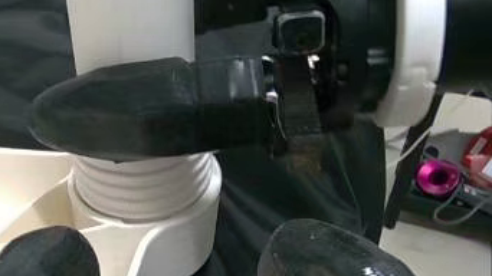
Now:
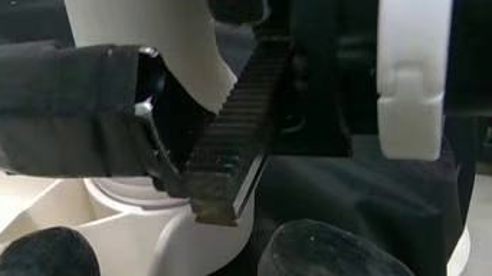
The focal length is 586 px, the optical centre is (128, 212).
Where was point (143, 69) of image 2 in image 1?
moved
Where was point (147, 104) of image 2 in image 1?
moved
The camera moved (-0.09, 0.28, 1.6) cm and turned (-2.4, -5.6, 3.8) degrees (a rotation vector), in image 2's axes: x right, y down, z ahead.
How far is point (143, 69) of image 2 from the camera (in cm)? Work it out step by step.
In image 1: it moved, so can't triangulate
Estimated depth ≈ 10.2 cm
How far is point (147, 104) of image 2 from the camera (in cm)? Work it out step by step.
In image 1: it moved, so can't triangulate
Estimated depth ≈ 10.0 cm
